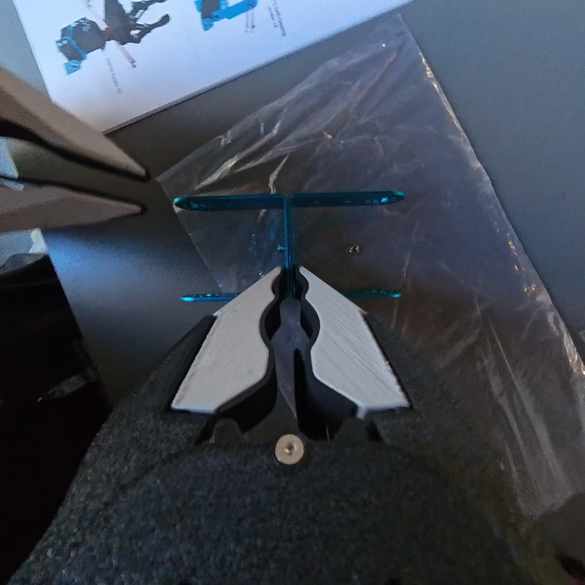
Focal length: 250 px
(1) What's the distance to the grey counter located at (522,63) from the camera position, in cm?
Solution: Approx. 14.1 centimetres.
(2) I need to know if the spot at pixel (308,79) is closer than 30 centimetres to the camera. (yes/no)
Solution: Yes.
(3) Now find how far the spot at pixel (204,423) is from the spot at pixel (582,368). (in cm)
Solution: Approx. 22.0 centimetres.
